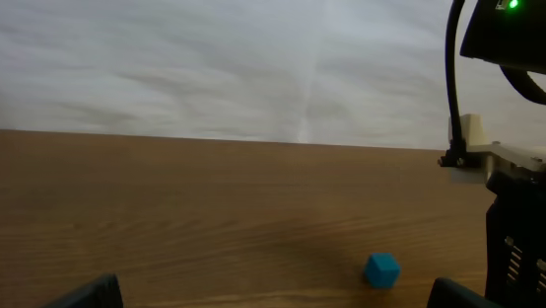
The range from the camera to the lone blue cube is 34.5 centimeters.
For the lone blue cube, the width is 3.9 centimeters.
